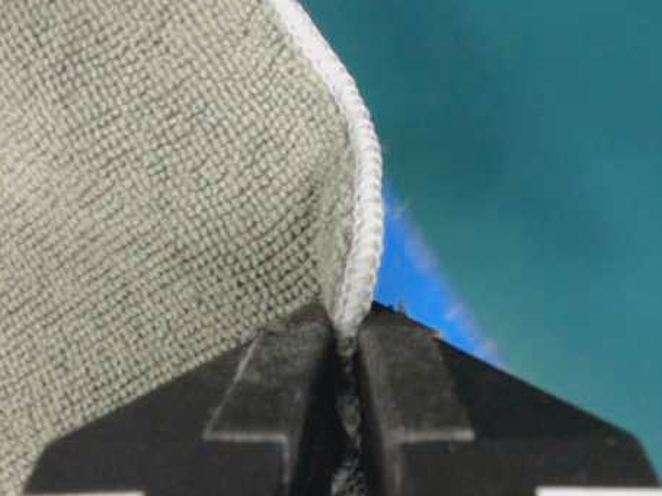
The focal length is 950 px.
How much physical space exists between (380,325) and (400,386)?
0.030 meters

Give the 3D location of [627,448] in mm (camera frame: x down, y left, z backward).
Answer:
(18, -27, -84)

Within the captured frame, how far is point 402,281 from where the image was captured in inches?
10.79

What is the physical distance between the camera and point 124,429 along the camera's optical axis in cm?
9.1

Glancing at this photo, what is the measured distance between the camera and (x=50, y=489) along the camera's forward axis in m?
0.080

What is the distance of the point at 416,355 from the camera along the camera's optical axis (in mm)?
115

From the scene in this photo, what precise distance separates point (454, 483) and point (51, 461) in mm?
35

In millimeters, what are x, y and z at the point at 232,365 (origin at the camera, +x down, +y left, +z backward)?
(14, 12, -113)

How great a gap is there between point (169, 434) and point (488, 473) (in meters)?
0.030

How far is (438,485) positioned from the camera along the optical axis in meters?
0.079

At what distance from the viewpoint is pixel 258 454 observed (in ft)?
0.280

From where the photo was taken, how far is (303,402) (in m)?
0.104

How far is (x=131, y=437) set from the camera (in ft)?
0.291

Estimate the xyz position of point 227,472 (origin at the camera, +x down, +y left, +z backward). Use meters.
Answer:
(0.019, 0.009, -0.082)

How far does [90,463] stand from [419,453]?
0.029 m

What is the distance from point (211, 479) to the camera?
8.1 cm

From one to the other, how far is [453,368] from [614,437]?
0.086 feet
